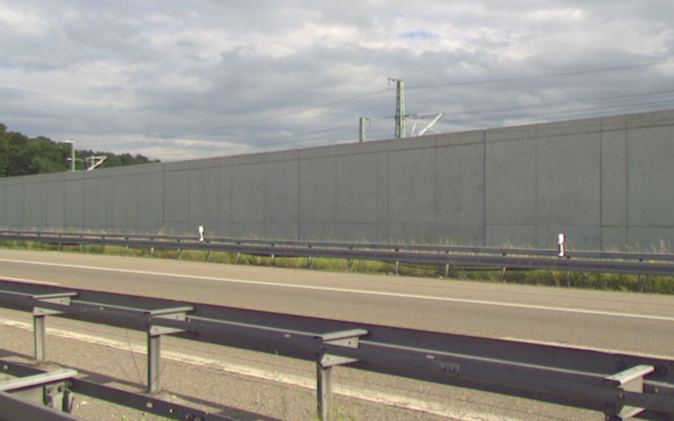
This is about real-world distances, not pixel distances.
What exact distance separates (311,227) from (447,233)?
7439mm

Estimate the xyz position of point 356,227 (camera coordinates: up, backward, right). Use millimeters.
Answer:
(-681, -32638, 852)

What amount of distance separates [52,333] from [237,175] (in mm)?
27771

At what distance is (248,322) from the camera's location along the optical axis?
11665 mm

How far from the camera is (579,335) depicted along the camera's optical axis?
10253mm

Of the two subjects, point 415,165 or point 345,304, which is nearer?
point 345,304

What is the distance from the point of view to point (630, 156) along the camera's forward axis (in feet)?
80.1

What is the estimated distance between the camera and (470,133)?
94.0 feet

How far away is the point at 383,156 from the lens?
104ft

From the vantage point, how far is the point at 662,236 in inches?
934

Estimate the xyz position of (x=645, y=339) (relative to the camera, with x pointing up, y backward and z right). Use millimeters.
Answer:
(-1630, -9832, 4010)

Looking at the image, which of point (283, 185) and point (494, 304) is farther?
point (283, 185)

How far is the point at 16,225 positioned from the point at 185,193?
1763 centimetres

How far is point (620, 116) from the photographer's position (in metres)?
24.8

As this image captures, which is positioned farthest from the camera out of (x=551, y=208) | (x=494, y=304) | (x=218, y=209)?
(x=218, y=209)

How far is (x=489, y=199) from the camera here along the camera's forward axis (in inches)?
1106

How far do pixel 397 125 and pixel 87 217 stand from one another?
77.1ft

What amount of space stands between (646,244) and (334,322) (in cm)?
1593

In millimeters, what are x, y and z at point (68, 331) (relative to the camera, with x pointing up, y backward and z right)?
(-1596, -10546, -3623)

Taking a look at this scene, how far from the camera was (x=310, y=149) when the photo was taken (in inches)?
1371

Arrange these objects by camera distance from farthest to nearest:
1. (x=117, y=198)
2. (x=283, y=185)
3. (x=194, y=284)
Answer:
(x=117, y=198), (x=283, y=185), (x=194, y=284)

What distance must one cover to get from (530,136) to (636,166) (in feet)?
12.9

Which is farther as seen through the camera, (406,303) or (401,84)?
(401,84)
